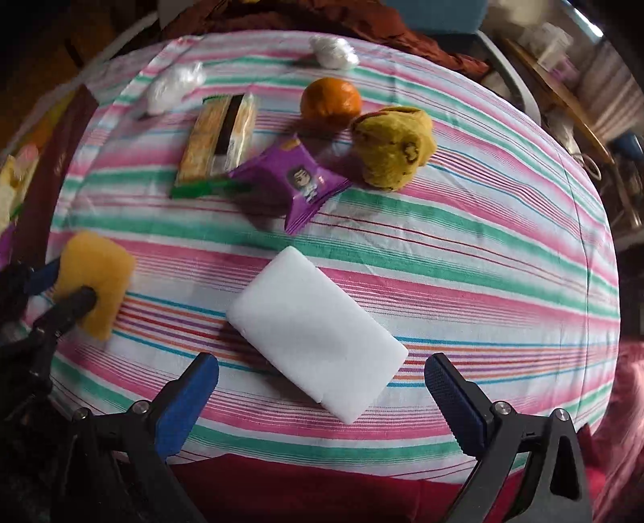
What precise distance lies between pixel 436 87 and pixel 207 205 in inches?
11.45

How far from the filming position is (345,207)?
16.6cm

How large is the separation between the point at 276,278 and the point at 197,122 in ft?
0.492

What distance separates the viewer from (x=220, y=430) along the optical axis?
127 mm

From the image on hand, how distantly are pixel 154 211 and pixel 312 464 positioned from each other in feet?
0.690

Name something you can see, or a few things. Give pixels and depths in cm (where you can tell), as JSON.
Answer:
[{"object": "tablecloth", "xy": [483, 262], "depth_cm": 16.9}, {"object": "yellow sponge block", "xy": [97, 282]}, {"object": "plush toy", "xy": [393, 147], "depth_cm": 13.0}, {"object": "cracker packet", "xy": [219, 137], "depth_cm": 14.7}, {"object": "white foam block", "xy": [316, 334], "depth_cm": 12.5}, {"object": "purple snack pouch", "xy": [294, 181], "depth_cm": 13.4}]

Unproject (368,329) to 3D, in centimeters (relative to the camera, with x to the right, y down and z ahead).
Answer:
(2.5, 2.6, 12.9)

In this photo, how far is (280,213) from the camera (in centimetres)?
16.0

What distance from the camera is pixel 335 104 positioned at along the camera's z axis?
14.3 cm

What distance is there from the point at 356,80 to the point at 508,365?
309 millimetres

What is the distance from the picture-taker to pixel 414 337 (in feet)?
0.499

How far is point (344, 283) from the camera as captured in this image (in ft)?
0.509

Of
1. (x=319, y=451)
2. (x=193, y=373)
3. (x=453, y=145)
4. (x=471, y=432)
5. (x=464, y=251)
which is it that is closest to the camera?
(x=471, y=432)

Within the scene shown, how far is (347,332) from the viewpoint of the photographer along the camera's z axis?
0.127m

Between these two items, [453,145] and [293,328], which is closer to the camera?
[293,328]

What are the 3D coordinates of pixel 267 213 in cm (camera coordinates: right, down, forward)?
(-3.6, -4.5, 15.9)

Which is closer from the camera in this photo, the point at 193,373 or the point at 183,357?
the point at 193,373

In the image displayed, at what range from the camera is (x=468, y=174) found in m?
0.186
